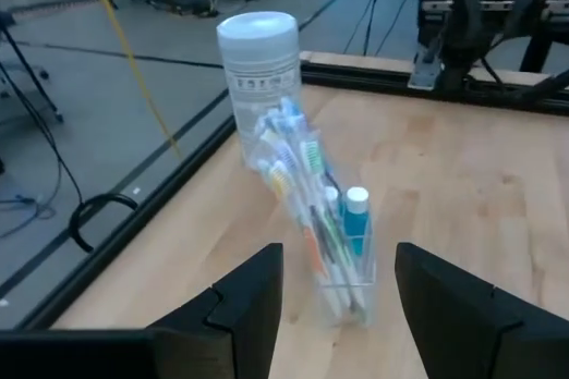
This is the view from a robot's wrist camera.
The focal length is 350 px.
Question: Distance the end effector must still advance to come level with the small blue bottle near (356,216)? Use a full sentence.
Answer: Along the gripper's pointing direction, the small blue bottle near (356,216) lies ahead of the fingertips by 25.2 cm.

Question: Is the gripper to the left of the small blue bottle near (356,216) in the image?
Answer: yes

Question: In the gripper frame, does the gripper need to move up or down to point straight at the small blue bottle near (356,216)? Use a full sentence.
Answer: To aim directly at the small blue bottle near (356,216), the end effector must shift, in its own frame, down.

